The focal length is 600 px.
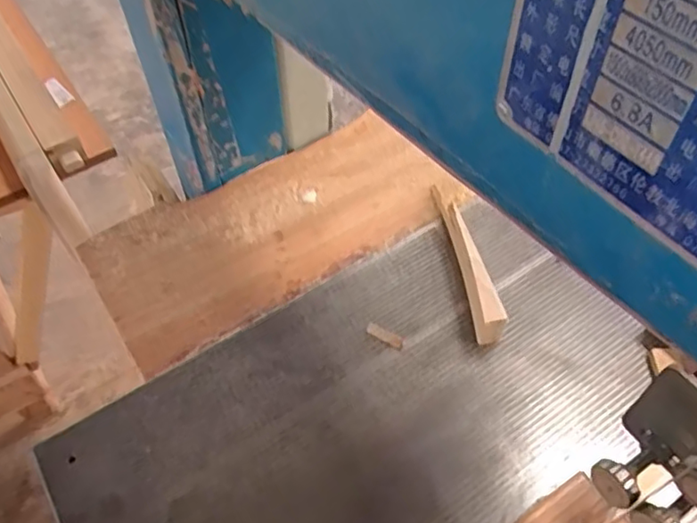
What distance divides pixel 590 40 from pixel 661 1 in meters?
0.024

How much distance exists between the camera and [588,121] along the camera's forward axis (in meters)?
0.178

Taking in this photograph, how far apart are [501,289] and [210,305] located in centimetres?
29.8

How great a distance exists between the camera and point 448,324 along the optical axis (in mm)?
600

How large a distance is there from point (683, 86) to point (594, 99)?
2.8 cm

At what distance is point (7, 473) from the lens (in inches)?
52.71

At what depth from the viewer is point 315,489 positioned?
507mm

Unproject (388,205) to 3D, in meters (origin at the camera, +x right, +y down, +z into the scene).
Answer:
(0.046, -0.064, 0.696)

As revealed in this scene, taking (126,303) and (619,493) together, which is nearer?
(619,493)

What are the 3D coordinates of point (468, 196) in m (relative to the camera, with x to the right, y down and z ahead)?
(0.139, -0.075, 0.700)

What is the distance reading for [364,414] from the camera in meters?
0.546

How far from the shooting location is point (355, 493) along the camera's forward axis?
503mm

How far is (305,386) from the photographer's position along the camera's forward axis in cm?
56.4

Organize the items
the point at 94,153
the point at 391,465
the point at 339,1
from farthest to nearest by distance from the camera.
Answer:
the point at 94,153 > the point at 391,465 > the point at 339,1

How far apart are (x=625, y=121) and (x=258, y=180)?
0.576 m

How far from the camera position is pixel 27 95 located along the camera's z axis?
90.6 centimetres

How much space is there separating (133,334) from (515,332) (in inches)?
14.73

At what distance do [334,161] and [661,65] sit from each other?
0.603m

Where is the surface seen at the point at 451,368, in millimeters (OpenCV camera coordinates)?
(97, 101, 571)

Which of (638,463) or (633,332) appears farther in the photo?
(633,332)

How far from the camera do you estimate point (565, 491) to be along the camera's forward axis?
1.666 feet

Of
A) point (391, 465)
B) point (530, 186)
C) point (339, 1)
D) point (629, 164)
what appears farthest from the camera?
point (391, 465)

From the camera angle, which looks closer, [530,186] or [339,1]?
[530,186]
